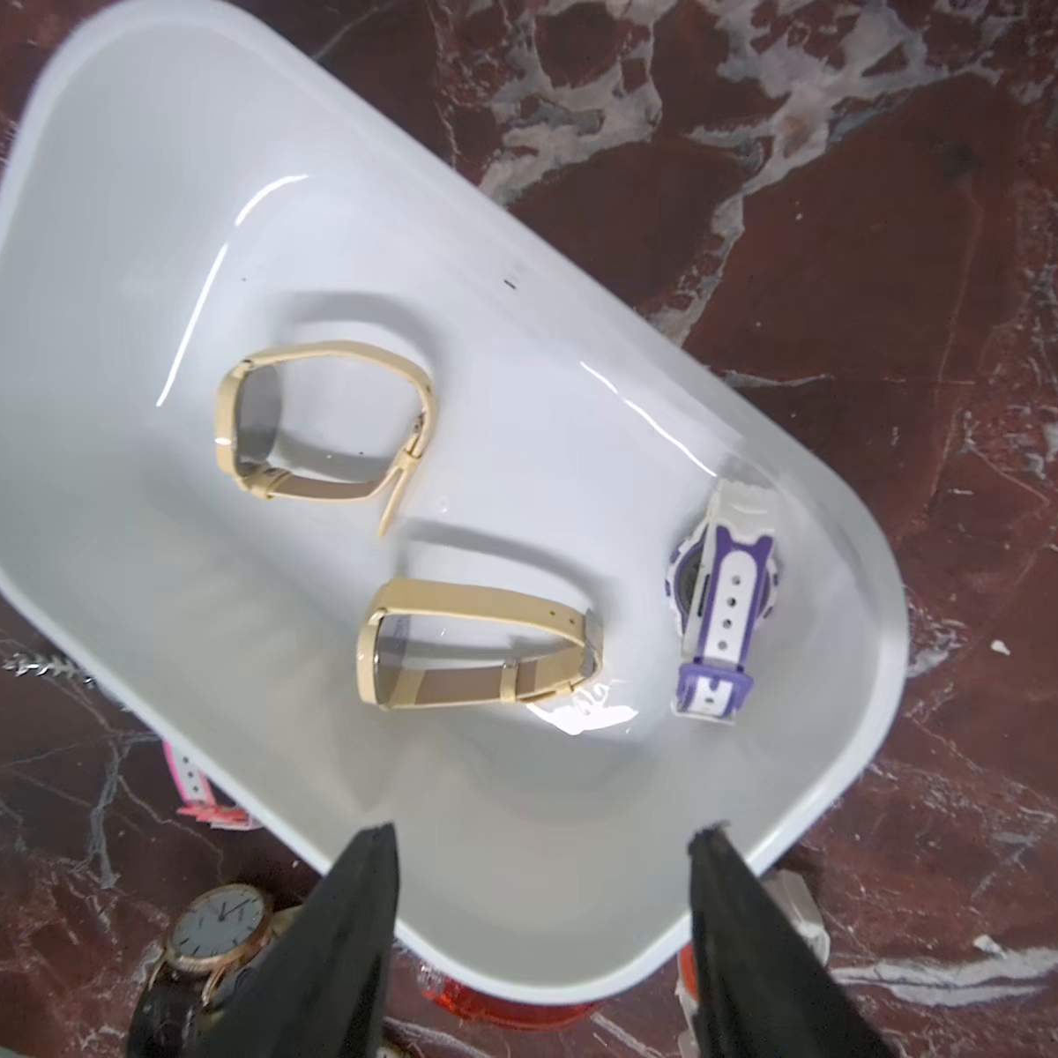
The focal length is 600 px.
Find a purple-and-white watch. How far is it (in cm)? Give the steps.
Position in the image: (721, 570)
Endpoints: (695, 716), (741, 483)
Size in the image = √((741 − 695)² + (716 − 483)²) = 237 px
Actual size ≈ 6.3 cm
Depth = focal length × actual size / size in the image = 600 × 6.3 / 237 = 15.9 cm
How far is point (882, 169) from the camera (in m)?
0.165
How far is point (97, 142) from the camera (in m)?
0.155
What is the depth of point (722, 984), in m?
0.079
